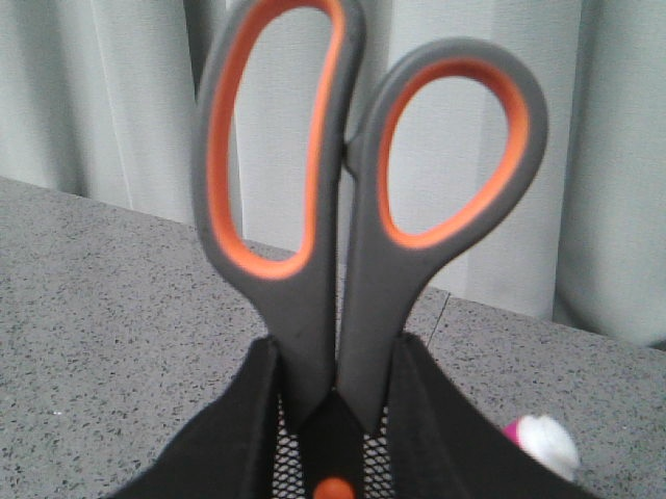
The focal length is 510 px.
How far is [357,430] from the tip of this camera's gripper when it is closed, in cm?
1.3

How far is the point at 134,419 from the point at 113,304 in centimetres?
10.6

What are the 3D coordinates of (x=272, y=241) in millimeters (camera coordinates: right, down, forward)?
(-54, 2, 424)

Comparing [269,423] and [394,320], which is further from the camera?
[394,320]

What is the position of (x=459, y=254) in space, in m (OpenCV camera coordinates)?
(0.029, 0.004, 0.121)

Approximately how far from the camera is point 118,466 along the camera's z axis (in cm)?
22.9

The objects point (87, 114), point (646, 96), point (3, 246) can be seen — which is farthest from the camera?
point (87, 114)

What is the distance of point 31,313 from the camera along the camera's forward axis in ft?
1.057

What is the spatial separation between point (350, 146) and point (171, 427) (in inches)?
7.73

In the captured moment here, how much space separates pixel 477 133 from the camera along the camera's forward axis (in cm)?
31.0

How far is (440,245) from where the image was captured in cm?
11.9

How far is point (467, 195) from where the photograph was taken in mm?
331

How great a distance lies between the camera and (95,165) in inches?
19.80

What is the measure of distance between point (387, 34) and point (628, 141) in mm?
168

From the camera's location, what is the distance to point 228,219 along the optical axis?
0.373 ft

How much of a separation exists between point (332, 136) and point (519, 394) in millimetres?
233

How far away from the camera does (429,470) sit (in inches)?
2.92

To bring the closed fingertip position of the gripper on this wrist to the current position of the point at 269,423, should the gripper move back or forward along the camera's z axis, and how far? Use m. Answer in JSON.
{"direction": "back", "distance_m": 0.030}

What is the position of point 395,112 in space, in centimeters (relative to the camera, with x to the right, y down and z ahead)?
(1.3, -2.7, 10.8)

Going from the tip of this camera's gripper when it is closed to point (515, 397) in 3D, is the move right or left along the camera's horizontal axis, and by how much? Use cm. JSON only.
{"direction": "right", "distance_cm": 9.8}

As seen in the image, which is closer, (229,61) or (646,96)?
(229,61)

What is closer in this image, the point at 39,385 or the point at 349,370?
the point at 349,370

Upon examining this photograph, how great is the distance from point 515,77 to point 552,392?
0.228 m

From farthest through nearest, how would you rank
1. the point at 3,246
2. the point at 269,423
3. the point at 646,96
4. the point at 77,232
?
the point at 77,232 > the point at 3,246 > the point at 646,96 > the point at 269,423

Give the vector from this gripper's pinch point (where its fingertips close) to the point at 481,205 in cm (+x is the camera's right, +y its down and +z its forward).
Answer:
(3.3, -4.0, 0.1)

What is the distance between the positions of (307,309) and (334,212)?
0.073ft

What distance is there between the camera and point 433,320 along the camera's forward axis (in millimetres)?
343
